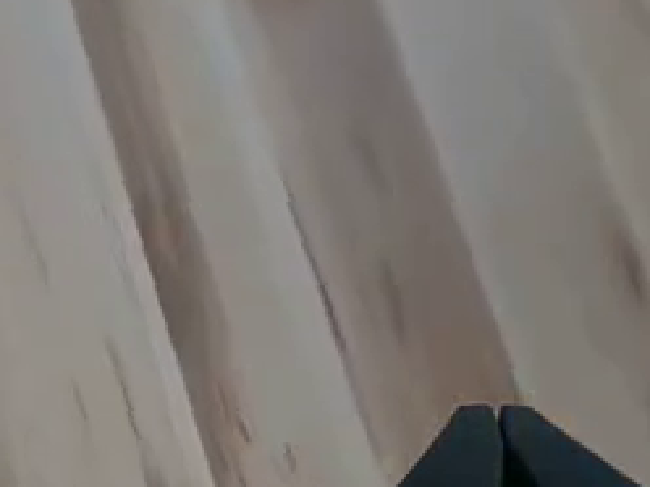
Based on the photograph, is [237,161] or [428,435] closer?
[428,435]

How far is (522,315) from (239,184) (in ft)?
0.29

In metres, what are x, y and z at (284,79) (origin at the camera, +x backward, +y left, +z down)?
(-0.257, 0.011, -0.048)

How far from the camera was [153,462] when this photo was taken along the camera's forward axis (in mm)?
240

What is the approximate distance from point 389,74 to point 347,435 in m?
0.10

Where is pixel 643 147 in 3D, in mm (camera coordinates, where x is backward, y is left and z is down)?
(-233, -90, -27)

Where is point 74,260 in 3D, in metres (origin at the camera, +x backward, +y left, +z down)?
(-0.257, 0.072, 0.005)

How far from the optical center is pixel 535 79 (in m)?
0.24

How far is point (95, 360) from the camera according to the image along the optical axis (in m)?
0.25

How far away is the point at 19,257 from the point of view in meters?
0.26

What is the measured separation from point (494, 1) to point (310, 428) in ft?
0.44

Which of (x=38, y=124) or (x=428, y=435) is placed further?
(x=38, y=124)

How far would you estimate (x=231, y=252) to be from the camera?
0.25 m

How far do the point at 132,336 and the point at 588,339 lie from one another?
0.13m

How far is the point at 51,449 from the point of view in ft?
0.81

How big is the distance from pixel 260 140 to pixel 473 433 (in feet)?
0.56

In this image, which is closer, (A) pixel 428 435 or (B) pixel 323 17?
(A) pixel 428 435

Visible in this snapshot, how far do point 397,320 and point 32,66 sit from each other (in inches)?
5.34

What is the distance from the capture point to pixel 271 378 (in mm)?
239

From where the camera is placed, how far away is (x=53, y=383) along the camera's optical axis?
250 mm

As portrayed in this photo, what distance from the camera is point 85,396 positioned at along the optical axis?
248 mm
